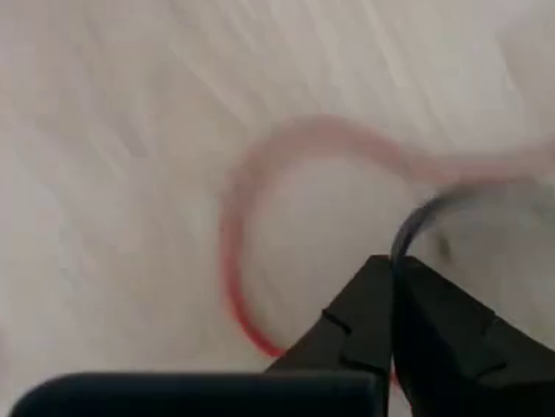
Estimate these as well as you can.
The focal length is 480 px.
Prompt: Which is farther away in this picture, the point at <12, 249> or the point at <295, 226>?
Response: The point at <12, 249>

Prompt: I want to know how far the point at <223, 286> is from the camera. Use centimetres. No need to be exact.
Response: About 13 cm

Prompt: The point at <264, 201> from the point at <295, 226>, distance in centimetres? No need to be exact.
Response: About 1 cm

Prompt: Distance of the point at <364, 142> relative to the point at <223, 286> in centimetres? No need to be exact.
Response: About 5 cm

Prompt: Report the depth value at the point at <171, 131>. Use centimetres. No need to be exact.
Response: About 13 cm

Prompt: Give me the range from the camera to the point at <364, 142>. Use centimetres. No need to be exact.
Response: About 12 cm

